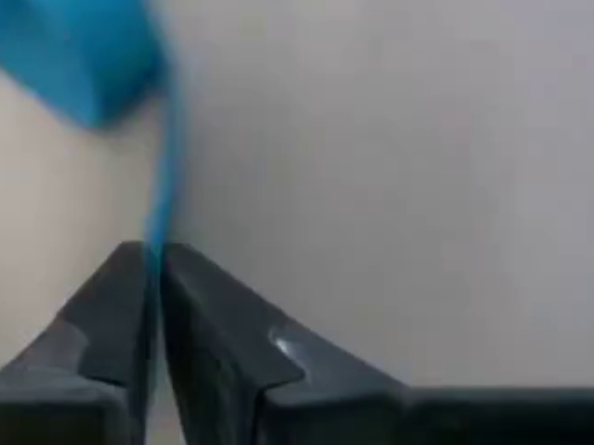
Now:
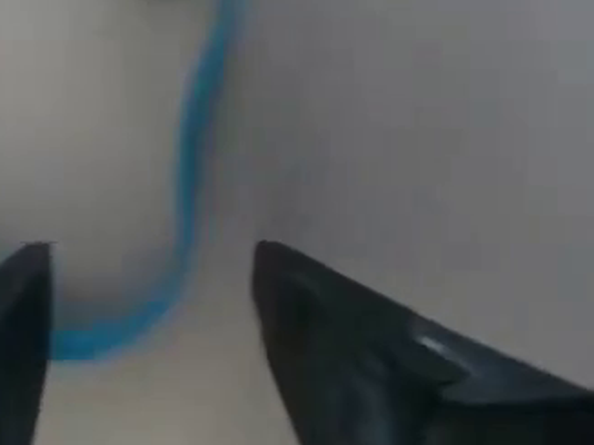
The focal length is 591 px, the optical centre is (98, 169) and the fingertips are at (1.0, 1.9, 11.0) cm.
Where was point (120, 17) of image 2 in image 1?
[86, 167]
